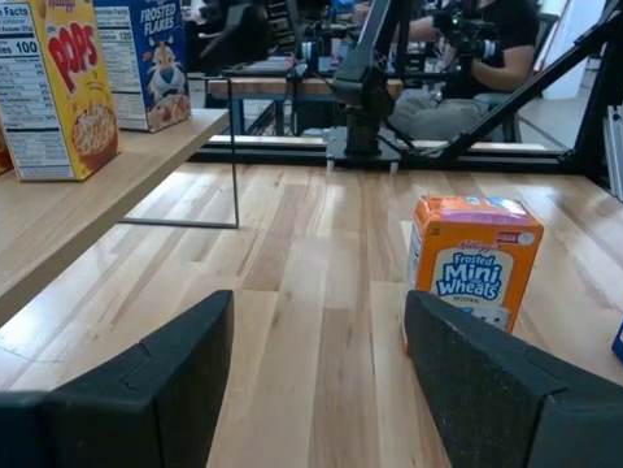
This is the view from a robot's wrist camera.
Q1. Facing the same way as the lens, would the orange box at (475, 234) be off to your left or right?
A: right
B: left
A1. A: right

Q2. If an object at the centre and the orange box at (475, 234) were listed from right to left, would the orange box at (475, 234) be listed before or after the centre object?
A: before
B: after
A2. A: before

